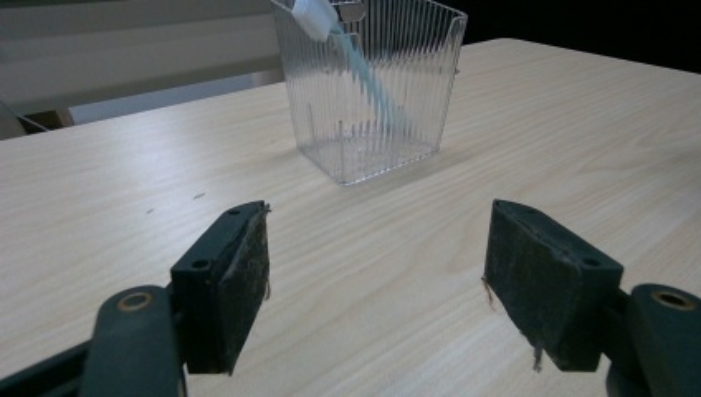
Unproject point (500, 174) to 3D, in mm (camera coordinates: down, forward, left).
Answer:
(-19, 276, -116)

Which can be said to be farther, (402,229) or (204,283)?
(402,229)

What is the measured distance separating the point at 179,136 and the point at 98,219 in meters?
0.126

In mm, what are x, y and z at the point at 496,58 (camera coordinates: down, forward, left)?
(-216, 549, -225)

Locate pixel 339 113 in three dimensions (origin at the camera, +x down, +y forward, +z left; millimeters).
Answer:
(-54, 226, 7)

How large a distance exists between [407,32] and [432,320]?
0.744ft

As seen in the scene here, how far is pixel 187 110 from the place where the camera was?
392mm

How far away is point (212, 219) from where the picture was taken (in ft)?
0.760

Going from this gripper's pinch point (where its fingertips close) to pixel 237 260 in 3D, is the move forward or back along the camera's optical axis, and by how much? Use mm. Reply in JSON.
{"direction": "back", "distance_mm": 37}

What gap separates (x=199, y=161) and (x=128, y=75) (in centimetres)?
140.3

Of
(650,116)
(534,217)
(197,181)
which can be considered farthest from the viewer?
(650,116)

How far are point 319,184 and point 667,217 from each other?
23.3 centimetres

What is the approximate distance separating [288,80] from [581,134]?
0.271 m

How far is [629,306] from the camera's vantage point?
0.062 metres

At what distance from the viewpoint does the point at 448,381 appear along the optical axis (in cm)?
14.6

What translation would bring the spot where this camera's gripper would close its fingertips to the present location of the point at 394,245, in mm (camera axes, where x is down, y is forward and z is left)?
(20, 98, -16)

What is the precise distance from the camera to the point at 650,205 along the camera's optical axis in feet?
0.795

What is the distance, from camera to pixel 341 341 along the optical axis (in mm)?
161

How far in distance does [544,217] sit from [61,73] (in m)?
1.667

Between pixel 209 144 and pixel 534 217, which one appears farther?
pixel 209 144

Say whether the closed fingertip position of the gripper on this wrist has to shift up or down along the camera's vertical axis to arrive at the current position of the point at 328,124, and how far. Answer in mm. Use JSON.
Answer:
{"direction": "up", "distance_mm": 58}

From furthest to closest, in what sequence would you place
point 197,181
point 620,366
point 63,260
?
1. point 197,181
2. point 63,260
3. point 620,366

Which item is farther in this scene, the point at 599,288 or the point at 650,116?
the point at 650,116

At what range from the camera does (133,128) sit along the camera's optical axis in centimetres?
35.5

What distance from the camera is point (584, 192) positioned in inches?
10.04

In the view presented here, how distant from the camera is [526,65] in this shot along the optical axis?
0.520 m

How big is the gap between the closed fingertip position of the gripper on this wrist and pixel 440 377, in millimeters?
79
